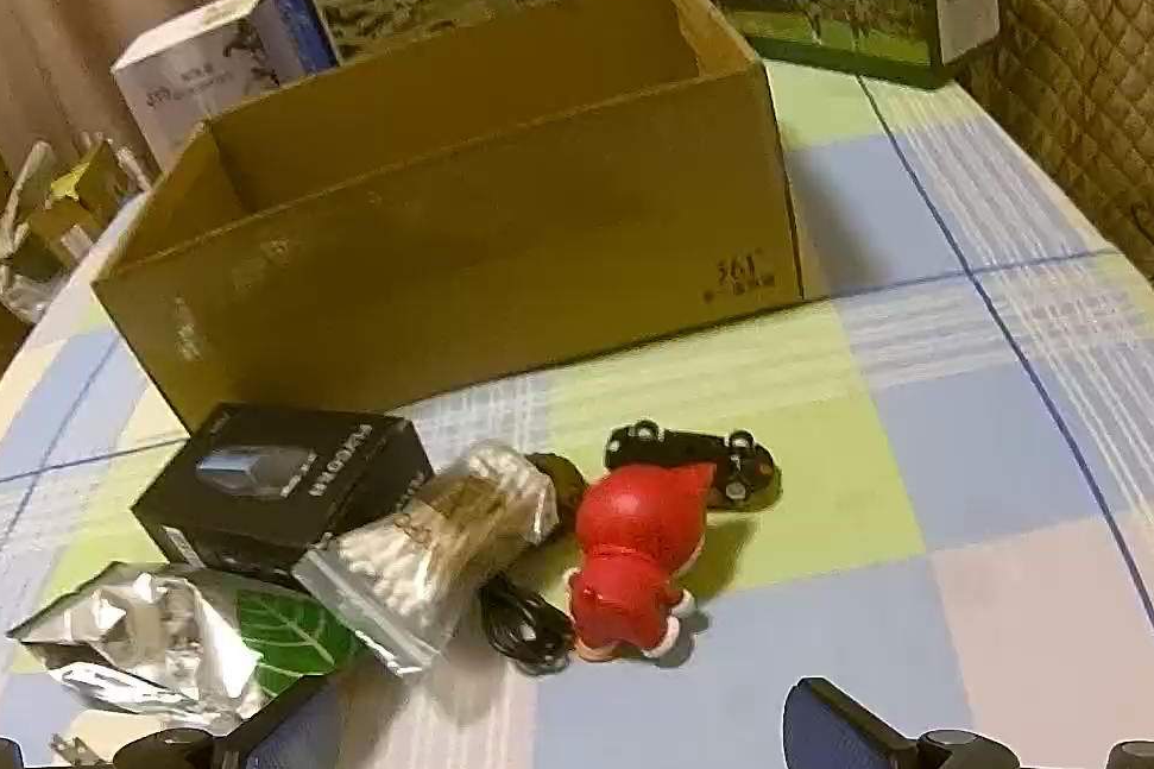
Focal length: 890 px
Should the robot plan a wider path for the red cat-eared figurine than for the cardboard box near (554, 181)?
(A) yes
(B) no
B
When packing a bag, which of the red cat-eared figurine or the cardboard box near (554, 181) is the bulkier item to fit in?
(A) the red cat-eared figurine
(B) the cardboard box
B
